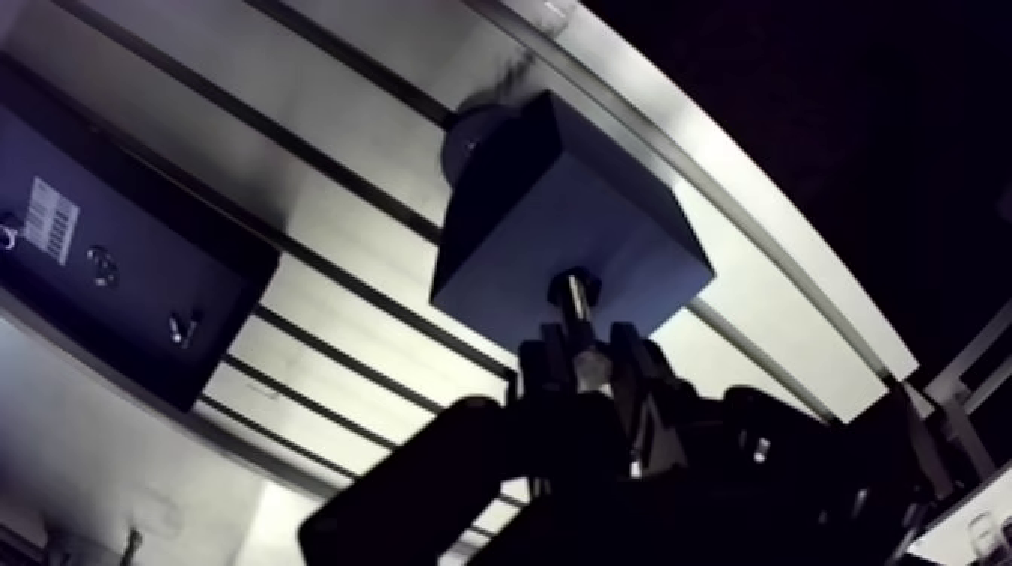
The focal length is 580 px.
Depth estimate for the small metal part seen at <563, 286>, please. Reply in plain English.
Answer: It's about 7.8 inches away.
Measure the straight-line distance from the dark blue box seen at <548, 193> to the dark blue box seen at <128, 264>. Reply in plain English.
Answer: That's roughly 9.5 inches.
